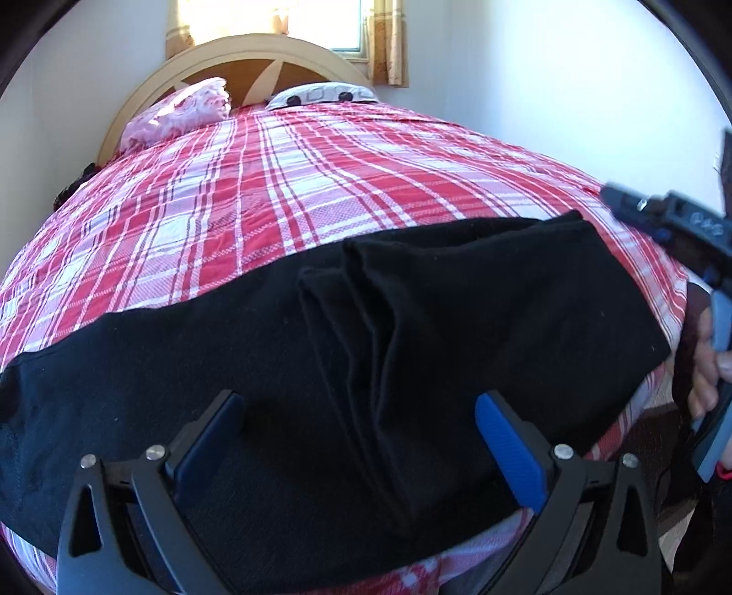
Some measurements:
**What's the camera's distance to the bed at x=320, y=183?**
26.3 cm

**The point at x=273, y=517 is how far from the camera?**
8.0 cm

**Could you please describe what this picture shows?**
A black garment, partly folded, lies on a bed with a red, pink and white checked sheet and two pillows, with gripper fingers in the foreground and a hand holding another gripper-like device on the right.

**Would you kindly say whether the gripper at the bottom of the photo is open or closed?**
The gripper is open.

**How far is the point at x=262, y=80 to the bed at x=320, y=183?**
160.5 cm

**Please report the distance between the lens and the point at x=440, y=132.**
60.5 cm

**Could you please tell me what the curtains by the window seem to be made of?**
Fabric, it seems.

